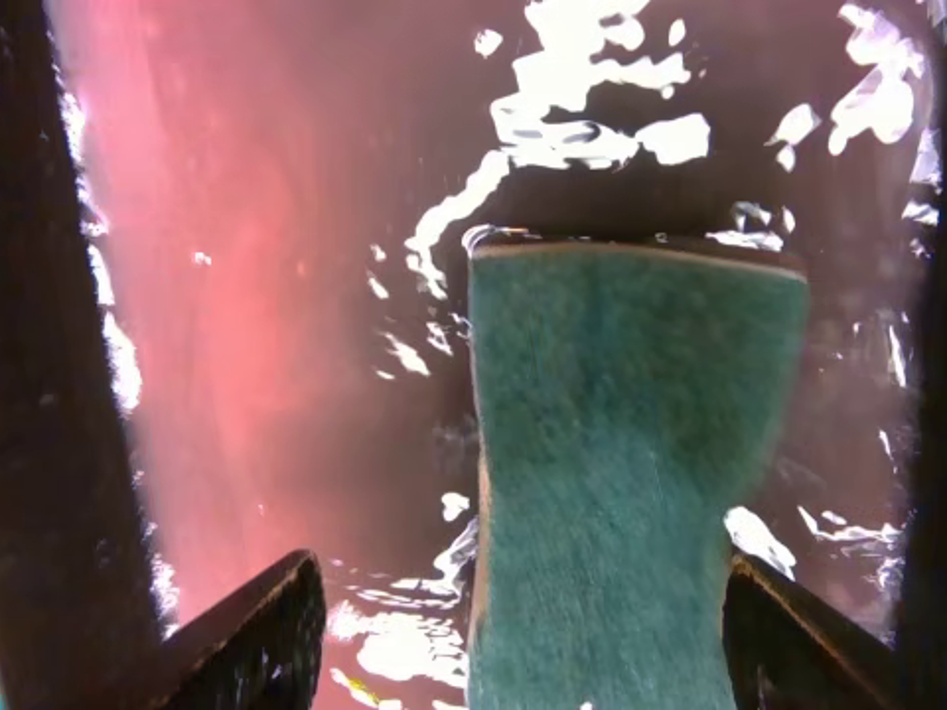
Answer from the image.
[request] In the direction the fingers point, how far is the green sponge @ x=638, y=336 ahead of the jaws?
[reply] 3.4 centimetres
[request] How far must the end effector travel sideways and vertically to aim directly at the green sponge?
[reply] right 2.1 centimetres; up 2.6 centimetres
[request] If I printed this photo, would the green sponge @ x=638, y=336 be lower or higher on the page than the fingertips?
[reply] higher
